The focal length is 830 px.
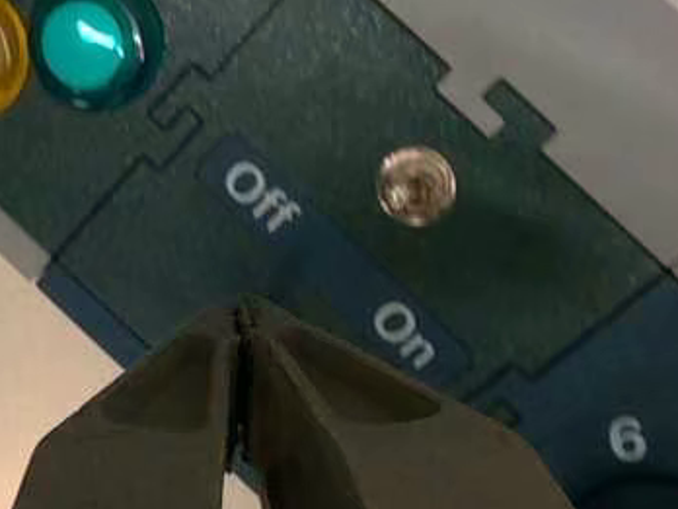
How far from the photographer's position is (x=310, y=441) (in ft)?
0.310

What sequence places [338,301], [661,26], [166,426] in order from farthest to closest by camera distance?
[338,301], [661,26], [166,426]

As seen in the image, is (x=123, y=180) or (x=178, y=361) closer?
(x=178, y=361)

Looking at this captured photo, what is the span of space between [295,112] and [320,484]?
0.347ft

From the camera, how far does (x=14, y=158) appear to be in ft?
0.629

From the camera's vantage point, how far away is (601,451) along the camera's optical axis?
20.1 centimetres

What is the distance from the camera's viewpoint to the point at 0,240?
19.9cm

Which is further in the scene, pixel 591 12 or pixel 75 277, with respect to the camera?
pixel 75 277

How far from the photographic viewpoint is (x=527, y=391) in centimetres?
19.8

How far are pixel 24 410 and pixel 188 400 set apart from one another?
247 mm

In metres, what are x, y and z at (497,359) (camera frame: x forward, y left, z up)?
(0.196, -0.034, -0.023)

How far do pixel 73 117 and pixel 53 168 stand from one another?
14 mm

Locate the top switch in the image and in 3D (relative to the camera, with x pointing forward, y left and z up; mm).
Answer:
(415,186), at (185, -16, 15)

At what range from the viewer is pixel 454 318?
0.637ft

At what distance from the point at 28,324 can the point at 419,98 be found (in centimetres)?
19.0

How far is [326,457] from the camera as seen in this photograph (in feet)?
0.290

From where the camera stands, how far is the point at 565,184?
0.598 ft

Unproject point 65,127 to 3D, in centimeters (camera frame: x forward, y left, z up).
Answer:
(18.8, 6.5, 3.0)
